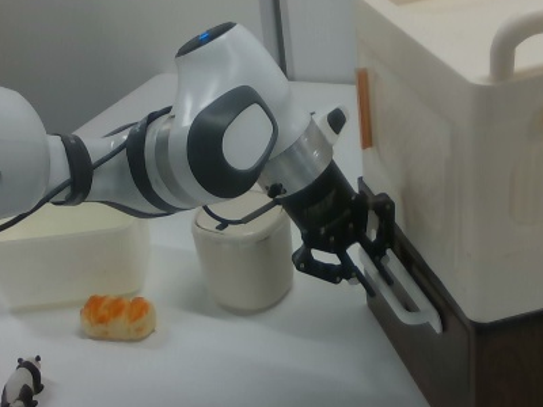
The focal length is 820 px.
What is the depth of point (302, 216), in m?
0.877
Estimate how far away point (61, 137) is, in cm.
76.7
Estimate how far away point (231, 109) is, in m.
0.752
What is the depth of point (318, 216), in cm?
87.1
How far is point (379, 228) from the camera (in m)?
0.941
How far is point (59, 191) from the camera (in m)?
0.754
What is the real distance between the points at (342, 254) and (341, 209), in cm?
6.6
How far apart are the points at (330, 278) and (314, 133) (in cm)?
18.0
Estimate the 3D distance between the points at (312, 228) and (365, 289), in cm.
12.1
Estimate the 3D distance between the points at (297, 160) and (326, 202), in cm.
6.2
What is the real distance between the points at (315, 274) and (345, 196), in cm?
10.4
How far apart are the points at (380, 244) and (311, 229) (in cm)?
9.7
